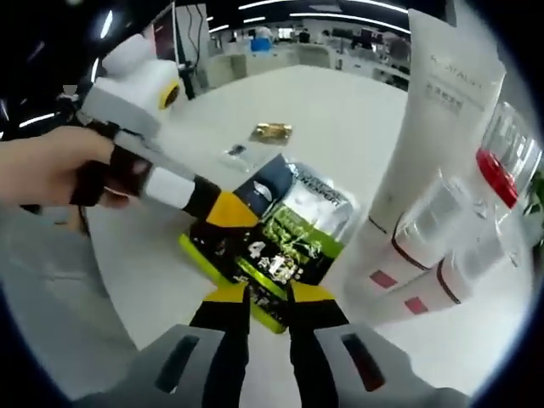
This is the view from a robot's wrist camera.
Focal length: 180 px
Query: Give me the range from the camera to pixel (287,119). Give it in cm. A rough figure will do. Just the number.
Result: 32
Query: What's farther from the viewpoint: pixel (188,179) or pixel (147,284)?
Result: pixel (147,284)
Query: Pixel (380,84) is how far from the camera, in cm? A rough figure will do. Just the number.
Result: 60
Query: Is pixel (359,63) more in the foreground than pixel (330,308)?
Result: No.
